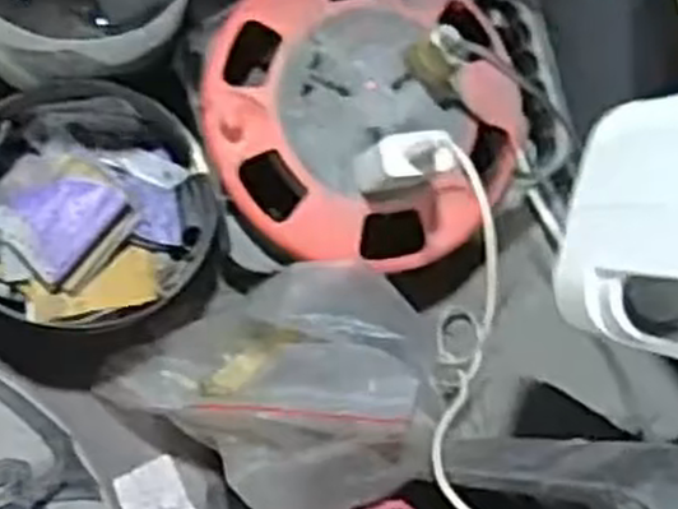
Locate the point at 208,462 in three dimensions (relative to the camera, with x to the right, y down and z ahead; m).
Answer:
(-0.088, 0.139, 0.663)

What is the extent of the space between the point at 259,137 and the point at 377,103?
0.079 meters

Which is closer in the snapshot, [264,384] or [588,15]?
[264,384]

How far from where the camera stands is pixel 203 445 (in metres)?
0.653

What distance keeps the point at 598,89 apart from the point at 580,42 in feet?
0.111

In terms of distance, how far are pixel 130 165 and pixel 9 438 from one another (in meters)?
0.189

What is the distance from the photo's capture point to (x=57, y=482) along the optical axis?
60.8 centimetres

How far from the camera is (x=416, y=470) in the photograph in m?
0.547

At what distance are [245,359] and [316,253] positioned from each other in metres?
0.080

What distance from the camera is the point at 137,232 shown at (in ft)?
2.081

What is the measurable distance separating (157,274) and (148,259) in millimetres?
11

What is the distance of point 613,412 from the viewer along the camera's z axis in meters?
0.782

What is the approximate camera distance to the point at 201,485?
672 millimetres

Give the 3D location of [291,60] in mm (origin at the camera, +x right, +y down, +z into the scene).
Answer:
(-31, -119, 634)

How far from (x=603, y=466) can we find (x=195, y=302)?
37.4cm

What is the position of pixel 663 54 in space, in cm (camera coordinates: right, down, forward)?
(19.0, -11.7, 63.7)

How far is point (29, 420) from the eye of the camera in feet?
2.024

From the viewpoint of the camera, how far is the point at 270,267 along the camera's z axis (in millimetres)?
645

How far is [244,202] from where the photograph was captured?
0.634 metres
